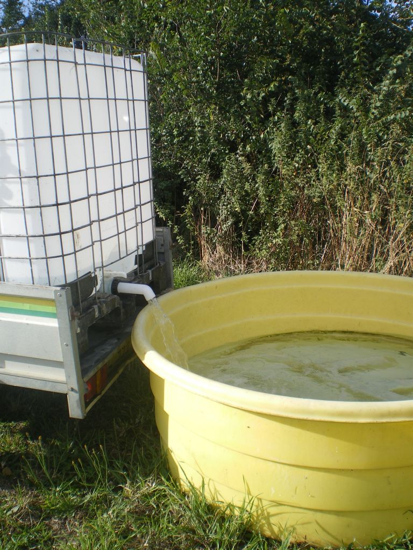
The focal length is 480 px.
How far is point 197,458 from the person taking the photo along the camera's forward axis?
191 cm

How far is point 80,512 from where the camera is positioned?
6.43 ft

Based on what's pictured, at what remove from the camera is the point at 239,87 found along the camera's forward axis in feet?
16.2

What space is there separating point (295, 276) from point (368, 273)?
0.49 meters

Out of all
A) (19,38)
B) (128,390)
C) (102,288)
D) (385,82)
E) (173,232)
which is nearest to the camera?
(102,288)

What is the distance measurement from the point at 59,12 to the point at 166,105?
436 cm

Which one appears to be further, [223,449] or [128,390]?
[128,390]

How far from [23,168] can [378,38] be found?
455cm

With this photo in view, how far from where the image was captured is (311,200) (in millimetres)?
4414

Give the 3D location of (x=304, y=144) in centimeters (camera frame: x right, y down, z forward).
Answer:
(90, -119, 439)

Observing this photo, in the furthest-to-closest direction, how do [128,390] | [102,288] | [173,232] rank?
[173,232] > [128,390] > [102,288]

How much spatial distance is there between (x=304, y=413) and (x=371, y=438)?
0.25m

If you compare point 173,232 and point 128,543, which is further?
point 173,232

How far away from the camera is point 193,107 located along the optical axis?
494 centimetres

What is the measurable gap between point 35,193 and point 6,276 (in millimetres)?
393

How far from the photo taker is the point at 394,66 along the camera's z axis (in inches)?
171

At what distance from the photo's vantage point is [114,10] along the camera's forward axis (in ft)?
19.8

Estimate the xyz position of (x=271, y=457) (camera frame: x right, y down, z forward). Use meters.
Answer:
(0.23, 0.65, 1.70)

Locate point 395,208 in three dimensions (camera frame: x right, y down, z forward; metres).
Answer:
(1.56, -0.55, 3.96)

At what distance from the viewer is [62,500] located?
1988 mm

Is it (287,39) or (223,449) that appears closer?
(223,449)

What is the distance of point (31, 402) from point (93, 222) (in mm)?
1212

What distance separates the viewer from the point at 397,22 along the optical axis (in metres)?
4.90
